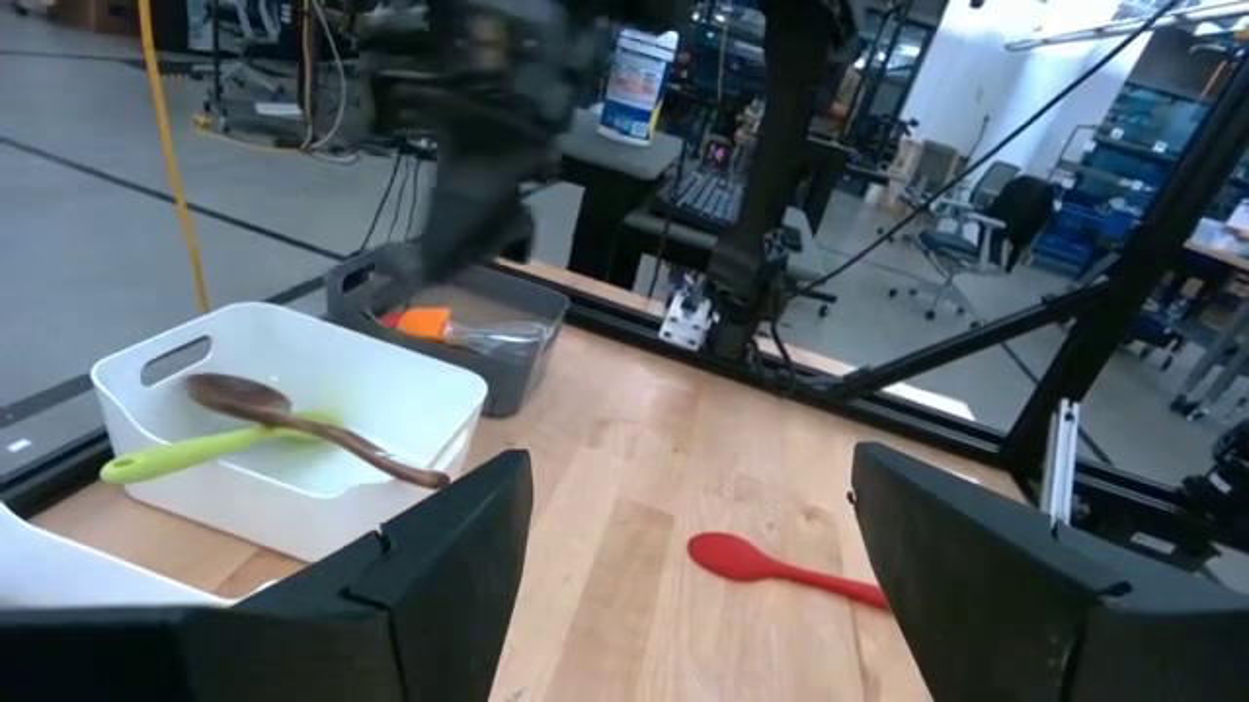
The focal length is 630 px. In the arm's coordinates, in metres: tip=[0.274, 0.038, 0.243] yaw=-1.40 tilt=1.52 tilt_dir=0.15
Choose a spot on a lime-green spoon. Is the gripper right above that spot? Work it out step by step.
Lime-green spoon: pixel (162, 459)
Where the gripper would land: below the image
Offset right in the image ≈ -0.197 m
Offset up in the image ≈ 0.163 m
Image right, in the arm's axes = (cos(yaw), sin(yaw)) = (cos(-1.40), sin(-1.40)) = (0.170, -0.985)
Image up, in the arm's axes = (-sin(yaw), cos(yaw)) = (0.985, 0.170)
Move = offset right × image right + offset up × image up = -0.197 × (0.170, -0.985) + 0.163 × (0.985, 0.170) = (0.127, 0.222) m
Target = tip + move = (0.274, 0.038) + (0.127, 0.222) = (0.401, 0.260) m
Length of the move = √(0.127² + 0.222²) = 0.256 m
Lined up (within 0.02 m)? 0.256 ≥ 0.02, so no
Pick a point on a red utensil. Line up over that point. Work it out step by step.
Red utensil: pixel (726, 554)
Where the gripper would land: below the image
Offset right in the image ≈ 0.127 m
Offset up in the image ≈ 0.279 m
Image right, in the arm's axes = (cos(yaw), sin(yaw)) = (cos(-1.40), sin(-1.40)) = (0.170, -0.985)
Image up, in the arm's axes = (-sin(yaw), cos(yaw)) = (0.985, 0.170)
Move = offset right × image right + offset up × image up = 0.127 × (0.170, -0.985) + 0.279 × (0.985, 0.170) = (0.296, -0.078) m
Target = tip + move = (0.274, 0.038) + (0.296, -0.078) = (0.570, -0.040) m
Length of the move = √(0.296² + (-0.078)²) = 0.306 m
Lined up before moving (within 0.02 m)? 0.306 ≥ 0.02, so no
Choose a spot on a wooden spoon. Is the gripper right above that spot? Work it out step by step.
Wooden spoon: pixel (231, 396)
Where the gripper would land: below the image
Offset right in the image ≈ -0.233 m
Offset up in the image ≈ 0.284 m
Image right, in the arm's axes = (cos(yaw), sin(yaw)) = (cos(-1.40), sin(-1.40)) = (0.170, -0.985)
Image up, in the arm's axes = (-sin(yaw), cos(yaw)) = (0.985, 0.170)
Move = offset right × image right + offset up × image up = -0.233 × (0.170, -0.985) + 0.284 × (0.985, 0.170) = (0.240, 0.278) m
Target = tip + move = (0.274, 0.038) + (0.240, 0.278) = (0.514, 0.316) m
Length of the move = √(0.240² + 0.278²) = 0.367 m
Lined up (within 0.02 m)? 0.367 ≥ 0.02, so no
